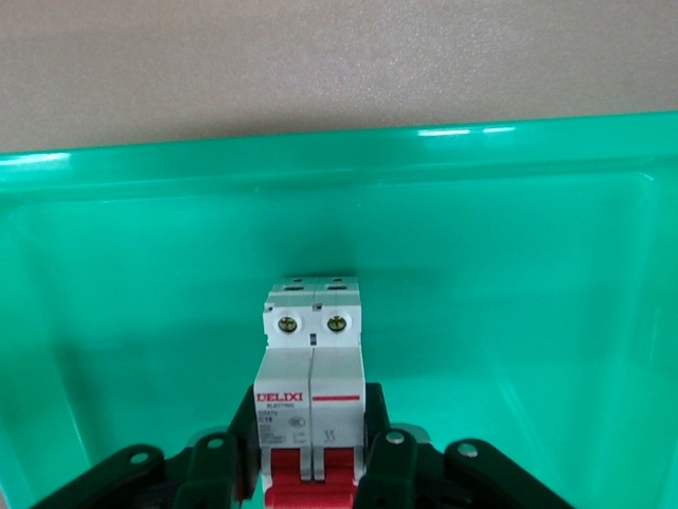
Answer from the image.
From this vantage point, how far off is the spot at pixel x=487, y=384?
roughly 20.5 centimeters
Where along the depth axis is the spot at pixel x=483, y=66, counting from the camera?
roughly 15.7 centimeters
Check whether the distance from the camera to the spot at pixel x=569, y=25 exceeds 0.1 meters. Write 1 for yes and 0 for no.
1
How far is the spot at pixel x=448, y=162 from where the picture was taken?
roughly 14.7 centimeters
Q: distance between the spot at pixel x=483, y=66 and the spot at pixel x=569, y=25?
roughly 3.3 centimeters
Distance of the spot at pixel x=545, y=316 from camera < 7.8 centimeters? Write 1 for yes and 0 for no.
0
